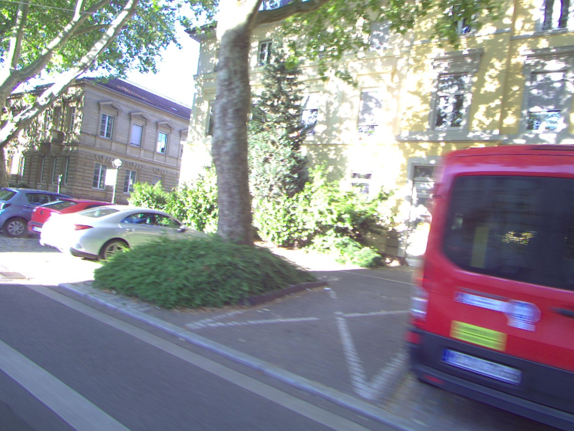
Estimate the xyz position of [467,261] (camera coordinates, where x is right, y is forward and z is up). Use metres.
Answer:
(1.58, 3.04, -0.39)

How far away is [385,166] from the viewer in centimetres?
1653

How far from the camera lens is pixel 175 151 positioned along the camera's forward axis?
122 feet

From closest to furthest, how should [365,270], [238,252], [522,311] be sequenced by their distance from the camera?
1. [522,311]
2. [238,252]
3. [365,270]

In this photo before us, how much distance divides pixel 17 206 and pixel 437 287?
12.7m

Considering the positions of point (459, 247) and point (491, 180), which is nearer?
point (491, 180)

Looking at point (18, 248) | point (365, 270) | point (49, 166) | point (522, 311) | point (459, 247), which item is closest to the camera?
point (522, 311)

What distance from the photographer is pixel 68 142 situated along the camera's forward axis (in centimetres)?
3094

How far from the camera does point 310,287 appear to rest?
8.06 m

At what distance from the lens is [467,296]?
2.97m

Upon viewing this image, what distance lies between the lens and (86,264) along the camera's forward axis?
8717mm

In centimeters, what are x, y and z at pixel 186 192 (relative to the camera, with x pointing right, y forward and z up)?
(-493, 1768, 108)

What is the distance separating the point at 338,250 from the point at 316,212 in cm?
185

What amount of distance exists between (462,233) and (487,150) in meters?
0.74

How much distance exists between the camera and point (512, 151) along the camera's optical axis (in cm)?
295

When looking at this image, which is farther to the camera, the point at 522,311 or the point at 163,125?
the point at 163,125

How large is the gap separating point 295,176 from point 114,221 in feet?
26.5

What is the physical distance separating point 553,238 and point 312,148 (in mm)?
16410

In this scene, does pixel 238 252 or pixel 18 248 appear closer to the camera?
pixel 238 252

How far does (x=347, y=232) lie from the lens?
1471cm

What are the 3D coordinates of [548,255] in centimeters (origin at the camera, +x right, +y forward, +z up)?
(207, 272, -30)

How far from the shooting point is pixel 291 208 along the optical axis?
1525 centimetres

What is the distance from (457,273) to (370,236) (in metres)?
13.6
